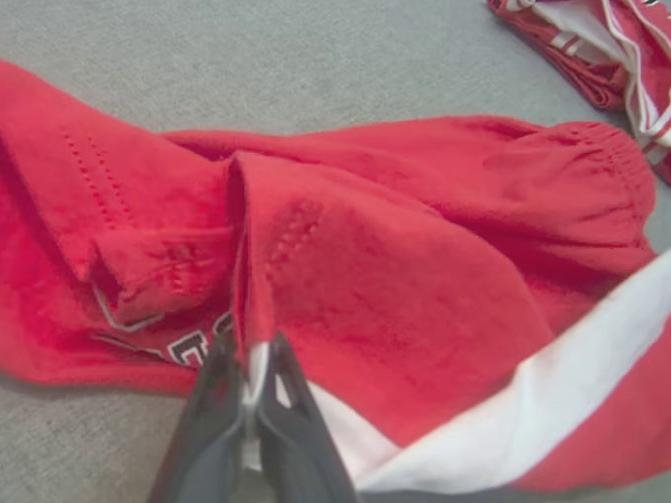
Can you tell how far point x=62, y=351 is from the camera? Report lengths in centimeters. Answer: 12.0 centimeters.
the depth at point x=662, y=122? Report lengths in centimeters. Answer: 30.7 centimeters.
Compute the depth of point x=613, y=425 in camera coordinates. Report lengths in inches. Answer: 5.9 inches.
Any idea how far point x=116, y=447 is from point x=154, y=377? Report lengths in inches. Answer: 0.8 inches.
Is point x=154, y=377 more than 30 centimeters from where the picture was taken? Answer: No.
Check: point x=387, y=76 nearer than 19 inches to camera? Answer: Yes.
